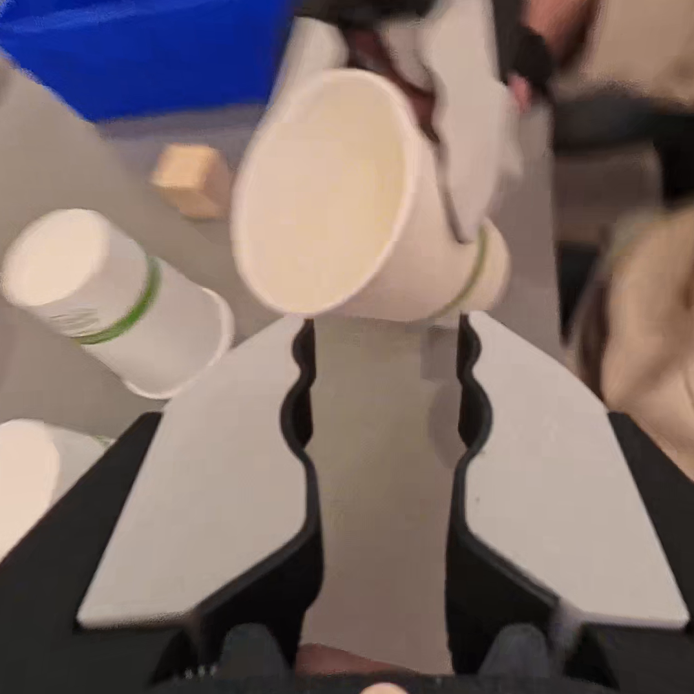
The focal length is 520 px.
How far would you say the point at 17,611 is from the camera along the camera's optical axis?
65mm

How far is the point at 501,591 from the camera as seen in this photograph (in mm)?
66

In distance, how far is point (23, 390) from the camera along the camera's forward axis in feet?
1.368

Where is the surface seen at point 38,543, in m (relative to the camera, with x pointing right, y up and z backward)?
(-0.041, -0.026, -0.073)

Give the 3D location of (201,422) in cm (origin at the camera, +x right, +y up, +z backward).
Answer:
(-2.5, -1.3, -9.3)

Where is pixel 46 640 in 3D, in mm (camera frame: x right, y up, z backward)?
(-34, -33, -62)

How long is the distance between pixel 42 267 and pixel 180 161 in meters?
0.157

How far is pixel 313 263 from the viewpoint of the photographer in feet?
0.673

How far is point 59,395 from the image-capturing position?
404 mm

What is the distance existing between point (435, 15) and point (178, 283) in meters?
0.217

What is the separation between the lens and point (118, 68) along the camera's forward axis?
1.505ft

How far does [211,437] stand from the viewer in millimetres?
89

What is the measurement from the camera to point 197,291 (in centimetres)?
36.3

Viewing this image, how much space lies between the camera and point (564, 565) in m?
0.064
